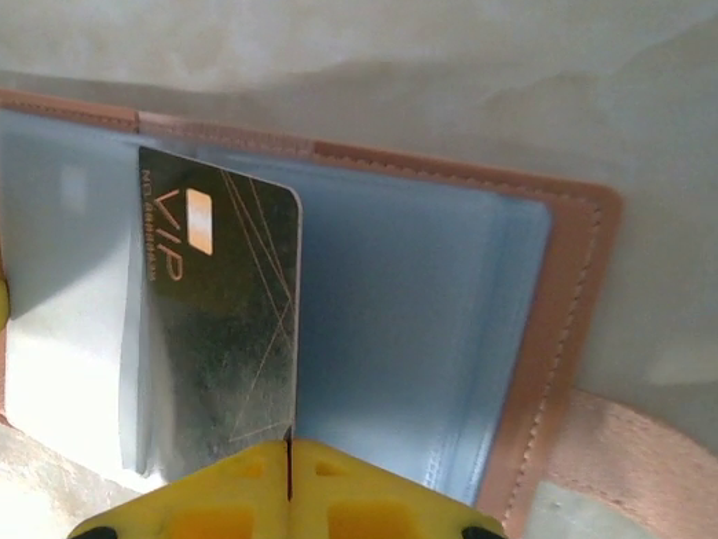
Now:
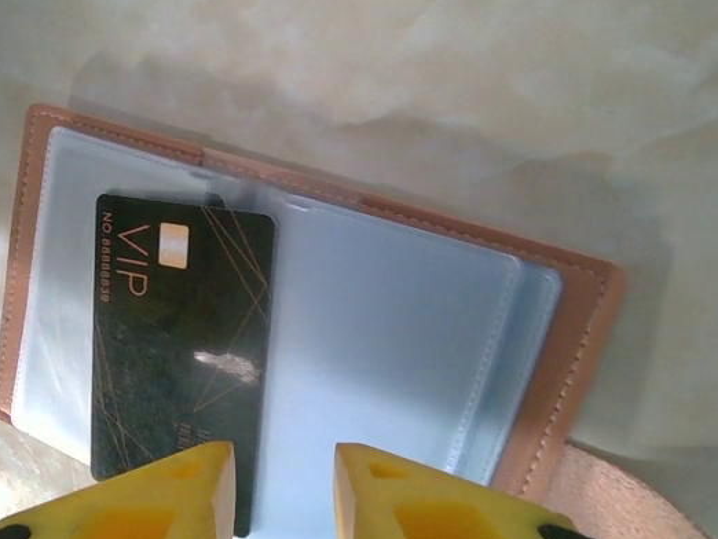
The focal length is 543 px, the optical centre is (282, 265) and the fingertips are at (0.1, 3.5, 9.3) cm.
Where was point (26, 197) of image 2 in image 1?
out of view
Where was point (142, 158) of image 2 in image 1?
[80, 133]
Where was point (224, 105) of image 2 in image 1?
[175, 67]
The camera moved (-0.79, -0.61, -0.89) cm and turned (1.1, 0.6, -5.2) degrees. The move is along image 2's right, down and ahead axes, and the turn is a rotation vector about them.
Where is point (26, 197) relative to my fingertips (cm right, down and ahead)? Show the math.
Same point in image 1: out of view, so can't triangulate
Depth by eye ≈ 16.0 cm
Right of the camera = (x − centre x) × depth ÷ focal length = (26 − 282) × 16.0 ÷ 543 = -7.5 cm
Down from the camera = (y − centre y) × depth ÷ focal length = (197 − 265) × 16.0 ÷ 543 = -2.0 cm
From the fingertips = (right, down, depth) − fingertips = (-7.5, -2.0, 16.0) − (0.1, 3.5, 9.3) = (-7.6, -5.5, 6.7) cm
Between the fingers? no
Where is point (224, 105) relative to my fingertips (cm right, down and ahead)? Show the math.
Same point in image 1: (175, 67)
Lens distortion: small
Without the rotation = (175, 67) rotated by (-1.1, -0.6, 5.2) degrees = (188, 69)
Parallax in x = 188 − 224 = -36 px
Pixels from centre = 188 − 282 = -94 px
Depth = (focal length × move right − pixels from centre × move ahead) ÷ parallax = (543 × (-0.79) − (-94) × (-0.89)) ÷ (-36) = (-428.97 − 83.66) ÷ (-36) = -512.63 ÷ (-36) = 14.2 cm
Right of the camera = (x − centre x) × depth ÷ focal length = (224 − 282) × 14.2 ÷ 543 = -1.5 cm
Down from the camera = (y − centre y) × depth ÷ focal length = (105 − 265) × 14.2 ÷ 543 = -4.2 cm
From the fingertips = (right, down, depth) − fingertips = (-1.5, -4.2, 14.2) − (0.1, 3.5, 9.3) = (-1.6, -7.7, 4.9) cm
Between the fingers? no
